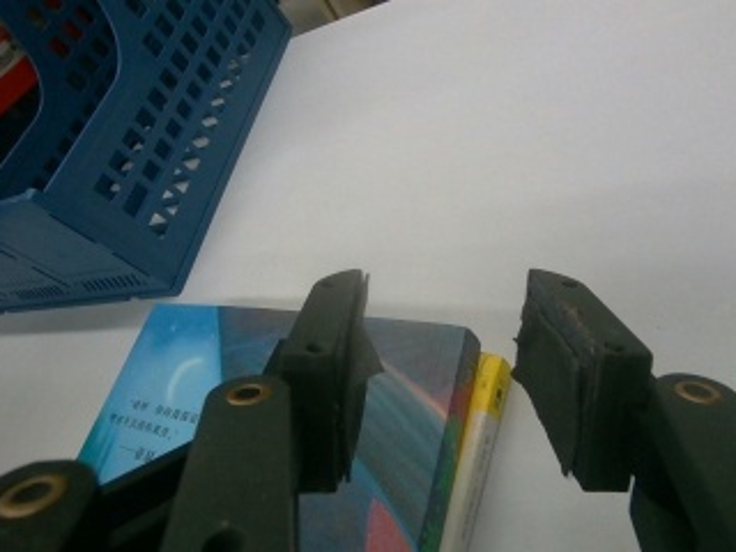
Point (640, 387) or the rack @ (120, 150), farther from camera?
the rack @ (120, 150)

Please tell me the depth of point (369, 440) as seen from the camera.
16.1 cm

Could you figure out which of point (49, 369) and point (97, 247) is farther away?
point (49, 369)

